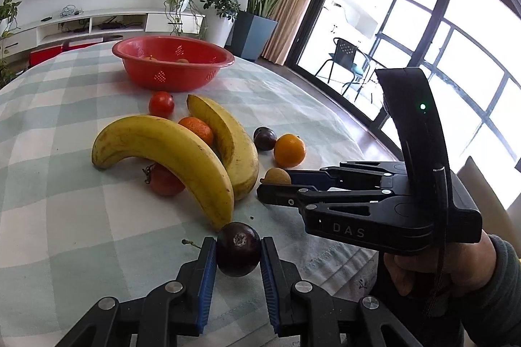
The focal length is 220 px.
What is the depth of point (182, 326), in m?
0.06
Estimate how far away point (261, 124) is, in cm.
30.4
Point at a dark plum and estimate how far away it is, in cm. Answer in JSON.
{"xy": [238, 253], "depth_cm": 10.7}
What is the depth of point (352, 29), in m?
2.38
